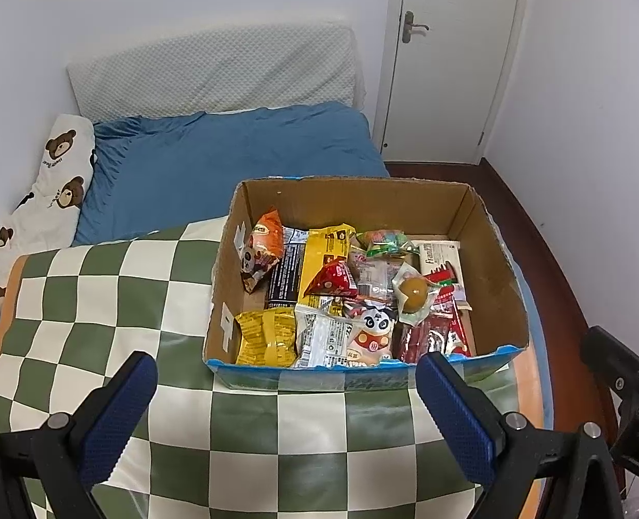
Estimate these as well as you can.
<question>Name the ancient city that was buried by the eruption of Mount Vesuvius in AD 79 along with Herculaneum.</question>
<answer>Pompeii</answer>
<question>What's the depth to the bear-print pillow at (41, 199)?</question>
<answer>I'd estimate 32.7 inches.</answer>
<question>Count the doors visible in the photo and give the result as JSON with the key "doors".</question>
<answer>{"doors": 1}</answer>
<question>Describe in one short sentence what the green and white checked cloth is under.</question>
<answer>The checked cloth is under the box of snack packets.</answer>
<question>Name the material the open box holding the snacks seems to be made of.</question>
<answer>Cardboard</answer>
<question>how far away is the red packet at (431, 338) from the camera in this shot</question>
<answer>Estimated at 14.1 inches.</answer>
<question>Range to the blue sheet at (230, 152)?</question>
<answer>46.1 inches from the camera.</answer>
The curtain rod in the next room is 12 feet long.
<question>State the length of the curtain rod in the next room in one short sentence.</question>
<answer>The curtain rod in the next room is 12 feet long.</answer>
